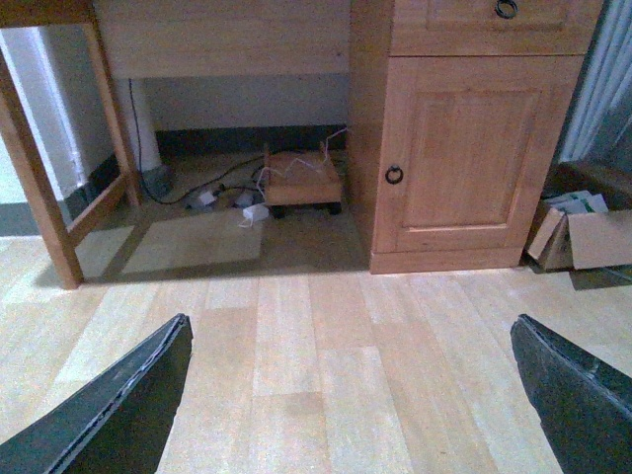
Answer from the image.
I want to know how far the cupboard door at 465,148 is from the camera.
894 mm, roughly.

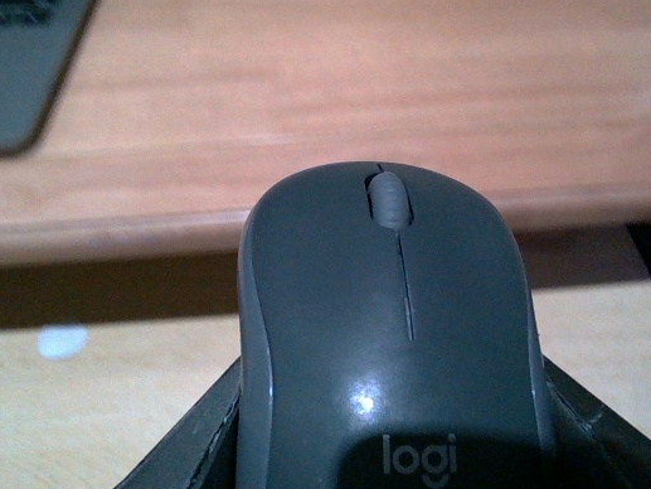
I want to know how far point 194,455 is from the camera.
70 mm, roughly.

